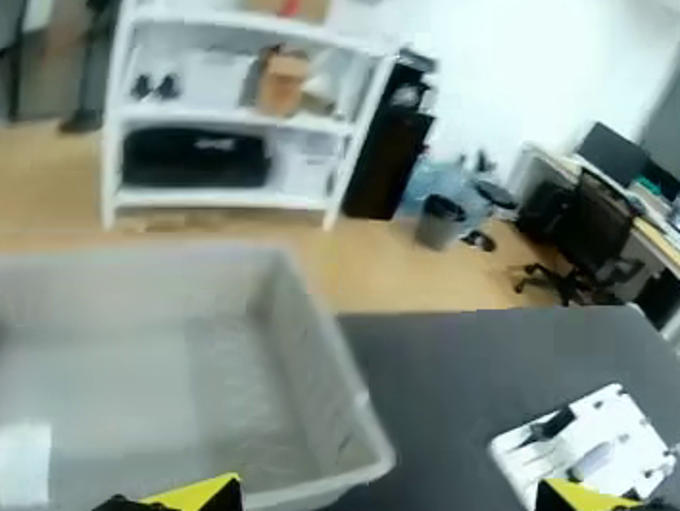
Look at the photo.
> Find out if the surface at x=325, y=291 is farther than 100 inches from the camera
Nope.
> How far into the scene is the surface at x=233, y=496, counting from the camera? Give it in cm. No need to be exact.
9
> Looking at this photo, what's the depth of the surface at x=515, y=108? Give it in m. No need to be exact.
2.52
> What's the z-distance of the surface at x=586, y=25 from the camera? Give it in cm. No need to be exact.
217
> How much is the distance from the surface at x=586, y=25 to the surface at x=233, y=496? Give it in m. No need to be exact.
3.24
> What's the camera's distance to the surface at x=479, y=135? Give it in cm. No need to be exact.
259
